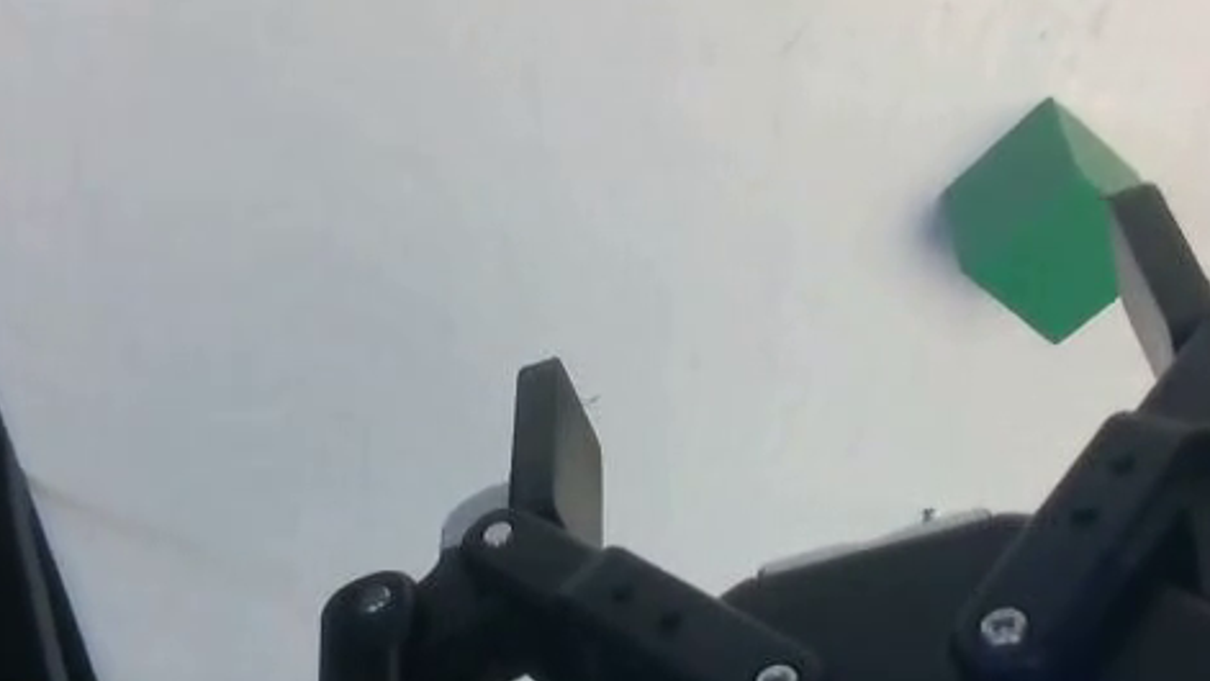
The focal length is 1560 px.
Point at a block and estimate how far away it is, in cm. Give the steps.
Location: (1028, 214)
Opposite edges: (983, 290), (1118, 155)
Size in pixels = √((1118 − 983)² + (290 − 155)²) = 191 px
Real size ≈ 6.5 cm
Depth = focal length × real size ÷ size in pixels = 1560 × 6.5 ÷ 191 = 53.1 cm
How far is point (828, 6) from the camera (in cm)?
51.1
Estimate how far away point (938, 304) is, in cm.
59.0
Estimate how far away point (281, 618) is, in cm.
71.5
